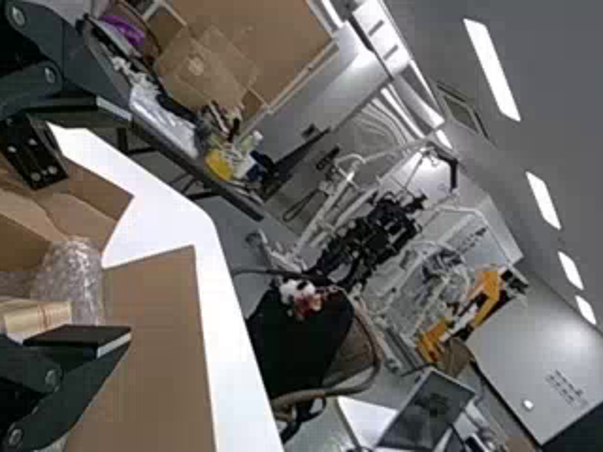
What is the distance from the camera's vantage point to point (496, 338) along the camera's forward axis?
845.5 centimetres

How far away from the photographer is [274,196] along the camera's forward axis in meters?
5.06

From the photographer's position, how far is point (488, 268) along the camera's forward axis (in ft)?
19.21

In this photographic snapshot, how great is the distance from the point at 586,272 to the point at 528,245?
1.49 metres

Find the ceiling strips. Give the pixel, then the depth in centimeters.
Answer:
(492, 70), 375.7 centimeters

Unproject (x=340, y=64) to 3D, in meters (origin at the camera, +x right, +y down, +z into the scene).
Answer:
(0.538, -2.239, 5.650)

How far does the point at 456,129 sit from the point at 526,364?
528.7 cm

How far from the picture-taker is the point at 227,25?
322.0 centimetres

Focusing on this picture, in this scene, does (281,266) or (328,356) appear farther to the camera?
(281,266)

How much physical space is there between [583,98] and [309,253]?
2760mm

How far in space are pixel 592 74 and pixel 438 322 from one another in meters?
4.36

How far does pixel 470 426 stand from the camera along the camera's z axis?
4.027ft

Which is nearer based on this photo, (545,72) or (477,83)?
(545,72)

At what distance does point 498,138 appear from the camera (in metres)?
5.06

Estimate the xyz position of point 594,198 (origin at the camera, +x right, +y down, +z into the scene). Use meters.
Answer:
(3.025, -0.282, 4.140)

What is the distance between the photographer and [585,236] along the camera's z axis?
5.06m

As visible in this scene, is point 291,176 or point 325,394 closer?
point 325,394

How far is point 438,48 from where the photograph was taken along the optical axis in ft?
15.17
